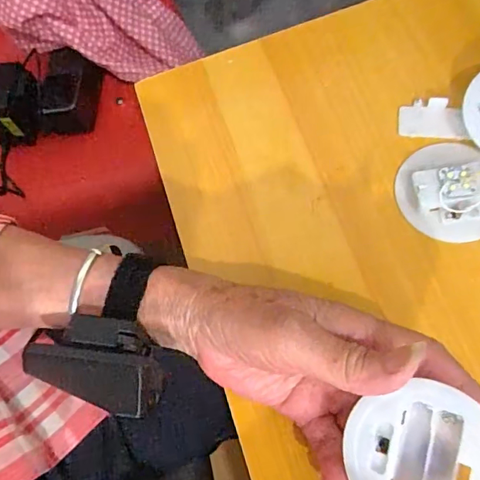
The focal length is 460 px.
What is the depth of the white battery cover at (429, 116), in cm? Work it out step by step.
Opposite edges: (397, 116), (462, 119)
Real size ~ 4.3 cm
Size in the image = sqrt((462 - 397)**2 + (119 - 116)**2) = 65 px
Distance from the camera = focal length * real size / size in the image = 460 * 4.3 / 65 = 30.4 cm
